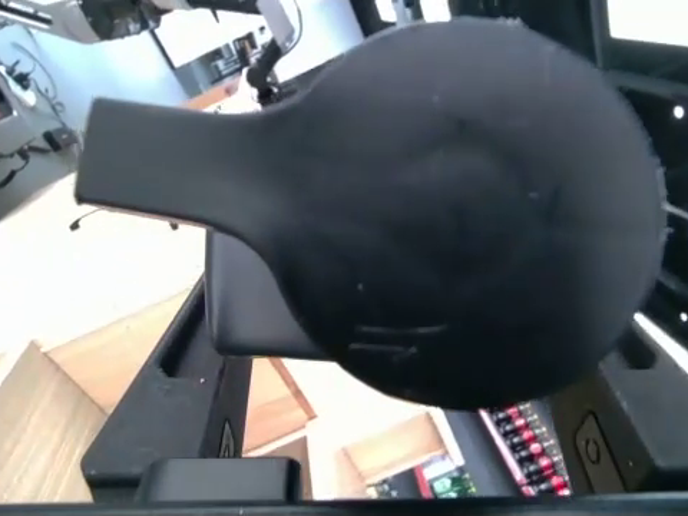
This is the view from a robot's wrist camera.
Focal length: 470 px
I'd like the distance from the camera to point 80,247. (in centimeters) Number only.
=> 82.2
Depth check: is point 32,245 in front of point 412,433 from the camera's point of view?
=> no
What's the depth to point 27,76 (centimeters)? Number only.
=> 216.1
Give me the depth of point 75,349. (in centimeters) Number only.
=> 60.9
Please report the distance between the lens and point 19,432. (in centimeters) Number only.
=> 51.4
